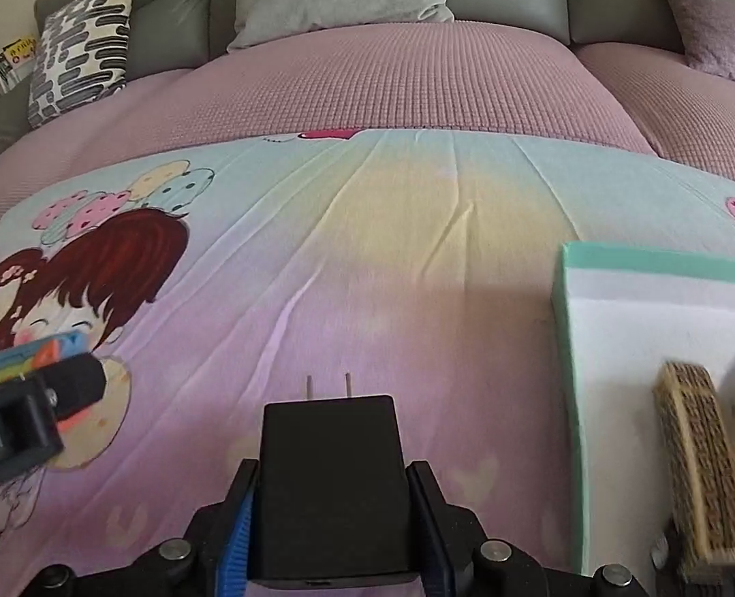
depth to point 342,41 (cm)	53.2
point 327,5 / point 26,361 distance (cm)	71.4
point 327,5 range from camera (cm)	59.1
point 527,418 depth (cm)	13.8
